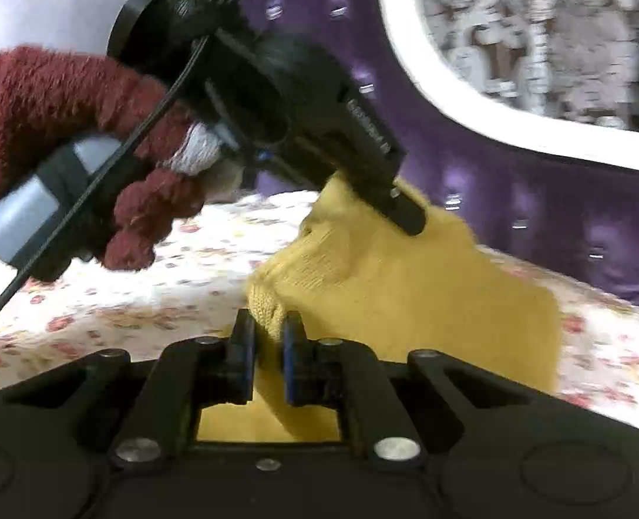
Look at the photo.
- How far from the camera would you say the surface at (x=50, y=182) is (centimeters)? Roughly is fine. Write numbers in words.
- Fourteen centimetres
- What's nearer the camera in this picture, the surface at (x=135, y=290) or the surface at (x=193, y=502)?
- The surface at (x=193, y=502)
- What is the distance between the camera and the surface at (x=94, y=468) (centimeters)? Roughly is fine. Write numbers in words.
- Five centimetres
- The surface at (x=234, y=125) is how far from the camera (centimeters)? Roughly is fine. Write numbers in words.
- Sixteen centimetres
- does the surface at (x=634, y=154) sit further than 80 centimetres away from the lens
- No
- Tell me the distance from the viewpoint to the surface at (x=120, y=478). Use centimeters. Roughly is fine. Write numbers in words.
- Five centimetres
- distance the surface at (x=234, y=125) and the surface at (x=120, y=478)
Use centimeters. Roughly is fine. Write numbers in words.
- Fourteen centimetres
